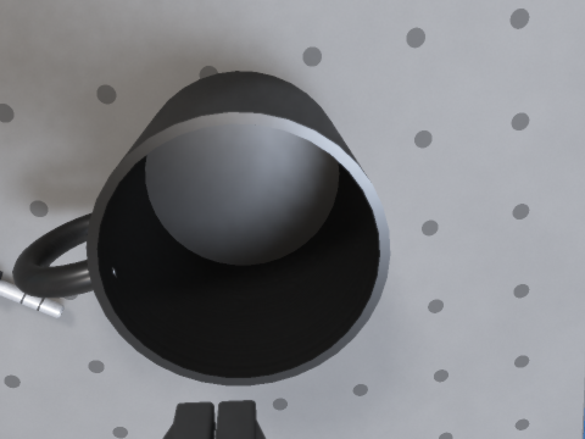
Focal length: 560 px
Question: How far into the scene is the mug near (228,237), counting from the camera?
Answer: 24.1 cm.

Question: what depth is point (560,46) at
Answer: 22.5 cm.

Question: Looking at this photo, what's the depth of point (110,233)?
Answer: 16.9 cm.

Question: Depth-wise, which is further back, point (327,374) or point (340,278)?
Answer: Point (327,374).

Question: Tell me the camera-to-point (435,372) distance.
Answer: 28.1 cm.

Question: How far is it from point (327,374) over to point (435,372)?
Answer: 5.5 cm.

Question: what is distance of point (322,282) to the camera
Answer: 20.7 cm.

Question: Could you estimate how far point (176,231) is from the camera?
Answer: 23.8 cm.

